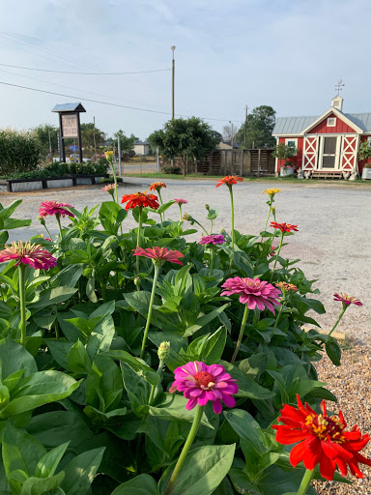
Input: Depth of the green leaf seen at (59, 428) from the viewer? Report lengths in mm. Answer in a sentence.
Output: By my estimate, the green leaf seen at (59, 428) is 760 millimetres from the camera.
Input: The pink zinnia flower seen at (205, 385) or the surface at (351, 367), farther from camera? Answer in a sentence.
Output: As for the pink zinnia flower seen at (205, 385) and the surface at (351, 367), the farther away is the surface at (351, 367).
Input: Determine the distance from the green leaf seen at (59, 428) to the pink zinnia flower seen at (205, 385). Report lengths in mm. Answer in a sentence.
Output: The real-world distance between the green leaf seen at (59, 428) and the pink zinnia flower seen at (205, 385) is approximately 205 millimetres.
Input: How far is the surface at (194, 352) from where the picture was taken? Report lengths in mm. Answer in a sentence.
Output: The camera sees the surface at (194, 352) at a depth of 785 millimetres.
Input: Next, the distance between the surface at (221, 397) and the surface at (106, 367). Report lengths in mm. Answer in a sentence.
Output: The direct distance between the surface at (221, 397) and the surface at (106, 367) works out to 163 millimetres.
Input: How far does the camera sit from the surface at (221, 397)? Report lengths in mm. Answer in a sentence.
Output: Relative to the camera, the surface at (221, 397) sits at a depth of 735 millimetres.
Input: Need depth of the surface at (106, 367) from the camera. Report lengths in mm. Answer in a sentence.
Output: The distance from the camera to the surface at (106, 367) is 779 millimetres.
